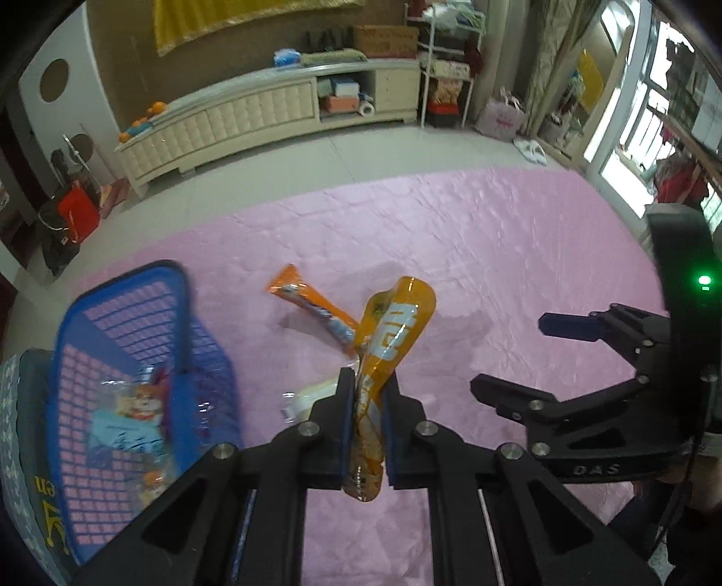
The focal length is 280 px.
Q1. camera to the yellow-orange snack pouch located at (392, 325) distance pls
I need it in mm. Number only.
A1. 106

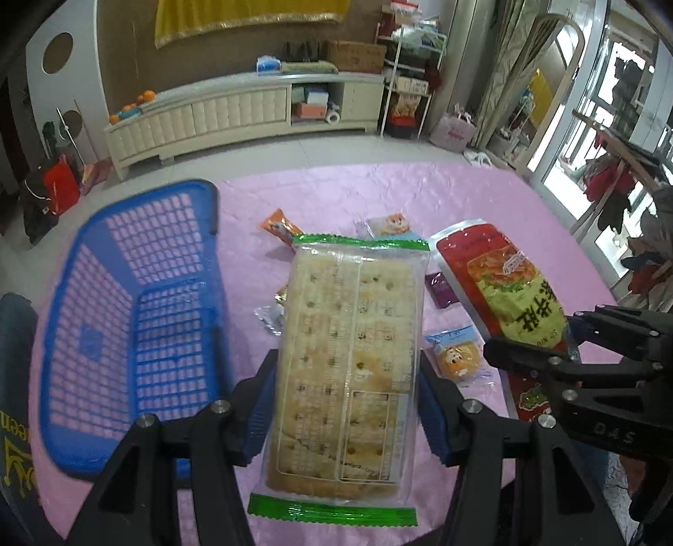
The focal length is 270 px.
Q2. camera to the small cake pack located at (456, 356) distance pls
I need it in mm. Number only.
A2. 249

